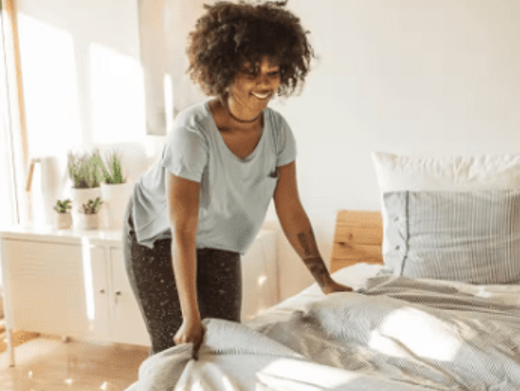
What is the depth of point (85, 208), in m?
4.39
